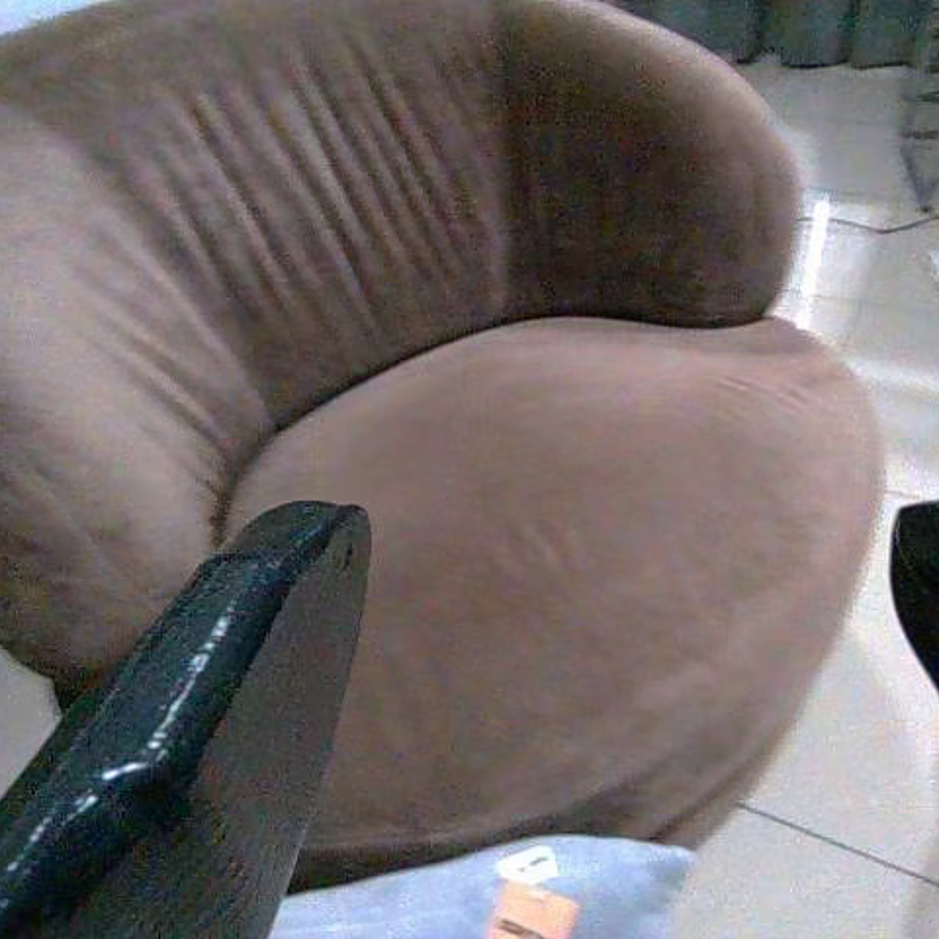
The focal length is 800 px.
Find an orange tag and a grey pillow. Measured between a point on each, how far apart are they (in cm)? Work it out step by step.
Orange tag: at (529, 910), depth ≈ 44.5 cm
Grey pillow: at (621, 881), depth ≈ 46.0 cm
Difference across the image ≈ 5.3 cm
Depth difference = 46.0 - 44.5 = 1.5 cm
Straight-line distance = √(difference across the image² + depth difference²) = √(5.3² + 1.5²) = 5.5 cm
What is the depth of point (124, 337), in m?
0.623
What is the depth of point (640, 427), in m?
0.701
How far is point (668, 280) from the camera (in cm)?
86.5
